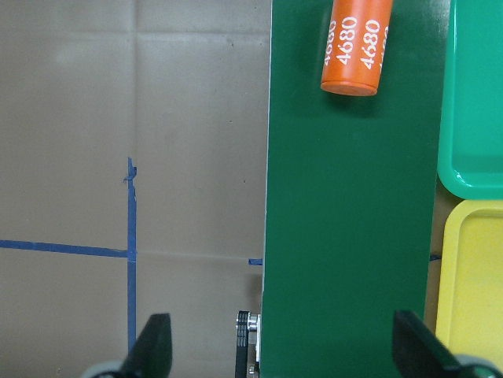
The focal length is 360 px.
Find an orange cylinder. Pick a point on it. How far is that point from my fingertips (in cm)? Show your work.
Where the fingertips would meet: pixel (280, 323), depth ≈ 16.0 cm
Orange cylinder: pixel (360, 21), depth ≈ 27.0 cm
Forward = object depth - fingertip depth = 27.0 - 16.0 = 11.0 cm
Right of the fingertips ≈ 6.7 cm
Down from the fingertips ≈ -18.3 cm
Distance = sqrt(forward^2 + right^2 + down^2) = sqrt(11.0^2 + 6.7^2 + (-18.3)^2) = 22.4 cm
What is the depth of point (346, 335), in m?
0.338
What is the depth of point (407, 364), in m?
0.132
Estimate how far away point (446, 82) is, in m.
0.347
